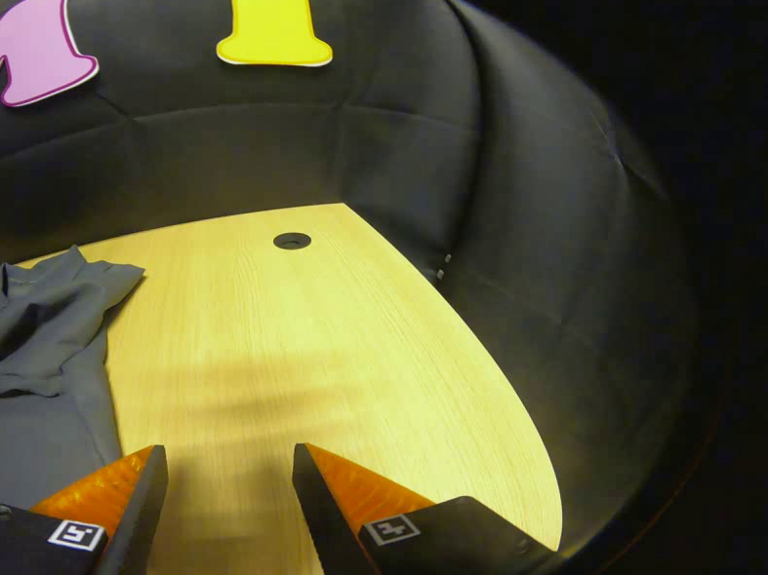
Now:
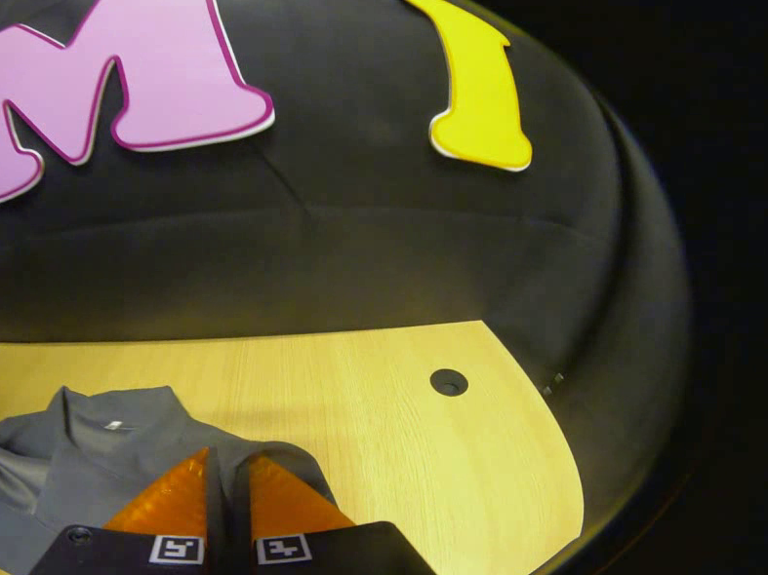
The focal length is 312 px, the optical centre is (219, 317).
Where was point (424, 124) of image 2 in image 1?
[212, 47]
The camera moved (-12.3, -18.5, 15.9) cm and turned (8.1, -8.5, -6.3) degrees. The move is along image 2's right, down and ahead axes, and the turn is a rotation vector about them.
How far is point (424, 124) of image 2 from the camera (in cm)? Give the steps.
Match in image 1: (212, 47)
Lens distortion: too large to triangulate
Depth by eye ≈ 20.3 cm
